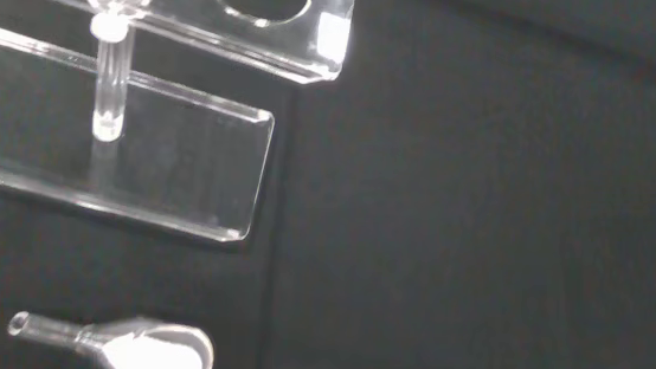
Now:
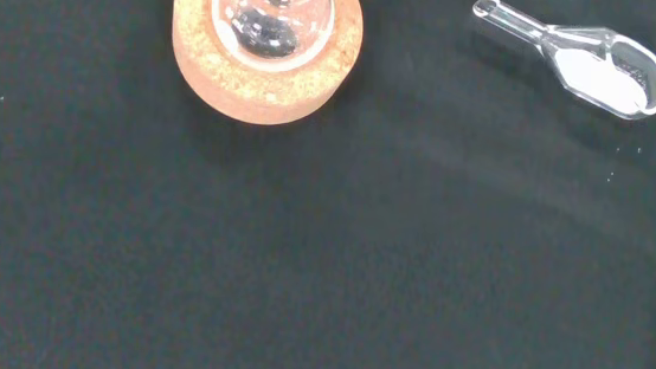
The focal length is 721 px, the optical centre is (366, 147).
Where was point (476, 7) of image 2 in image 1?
[11, 325]
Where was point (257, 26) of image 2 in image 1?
out of view
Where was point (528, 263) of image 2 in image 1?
out of view
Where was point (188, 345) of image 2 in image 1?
out of view
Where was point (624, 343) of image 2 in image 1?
out of view
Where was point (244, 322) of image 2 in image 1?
out of view
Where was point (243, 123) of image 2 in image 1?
out of view
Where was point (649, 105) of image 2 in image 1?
out of view
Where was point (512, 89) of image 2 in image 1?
out of view
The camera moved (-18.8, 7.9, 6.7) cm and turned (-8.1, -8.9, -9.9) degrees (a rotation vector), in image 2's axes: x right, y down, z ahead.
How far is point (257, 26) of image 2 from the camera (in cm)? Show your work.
In image 1: out of view, so can't triangulate
Estimated depth ≈ 28.6 cm
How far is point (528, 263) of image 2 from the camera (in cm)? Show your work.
In image 1: out of view, so can't triangulate
Estimated depth ≈ 34.0 cm
